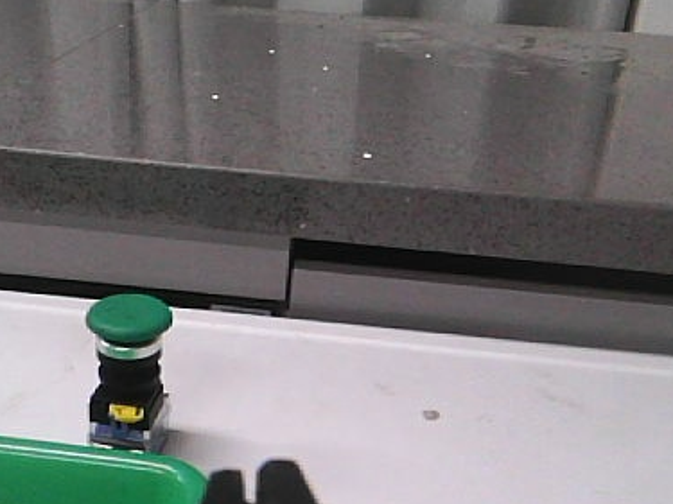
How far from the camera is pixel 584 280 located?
1.786ft

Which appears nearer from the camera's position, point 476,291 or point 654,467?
point 654,467

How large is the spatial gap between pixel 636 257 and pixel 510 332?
0.086 meters

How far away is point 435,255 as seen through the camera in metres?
0.541

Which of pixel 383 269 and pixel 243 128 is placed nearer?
pixel 383 269

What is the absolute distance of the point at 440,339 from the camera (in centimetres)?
54.7

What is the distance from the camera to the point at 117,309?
387 millimetres

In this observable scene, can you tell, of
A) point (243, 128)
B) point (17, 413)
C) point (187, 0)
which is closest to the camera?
point (17, 413)

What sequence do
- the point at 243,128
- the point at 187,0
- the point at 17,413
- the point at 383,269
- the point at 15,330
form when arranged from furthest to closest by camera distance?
1. the point at 187,0
2. the point at 243,128
3. the point at 383,269
4. the point at 15,330
5. the point at 17,413

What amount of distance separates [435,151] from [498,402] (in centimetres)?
17.1

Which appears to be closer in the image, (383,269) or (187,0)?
(383,269)

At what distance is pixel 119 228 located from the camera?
0.538m

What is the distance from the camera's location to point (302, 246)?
54.3 cm

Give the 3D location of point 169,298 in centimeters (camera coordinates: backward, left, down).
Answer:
(-56.2, 10.8, 3.0)

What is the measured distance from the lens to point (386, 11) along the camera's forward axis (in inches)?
38.84

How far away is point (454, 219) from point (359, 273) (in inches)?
2.72

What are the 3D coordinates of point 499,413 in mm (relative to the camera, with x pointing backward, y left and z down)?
(-479, -86, 86)

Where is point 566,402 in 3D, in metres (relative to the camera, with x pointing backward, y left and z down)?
(-0.496, -0.124, 0.083)

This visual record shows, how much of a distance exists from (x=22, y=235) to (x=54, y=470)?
222 mm

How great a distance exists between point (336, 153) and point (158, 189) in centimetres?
11.4

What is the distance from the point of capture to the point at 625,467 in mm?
448

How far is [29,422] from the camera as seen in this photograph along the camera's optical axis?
42.9 centimetres

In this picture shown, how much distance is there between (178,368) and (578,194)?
0.811 ft
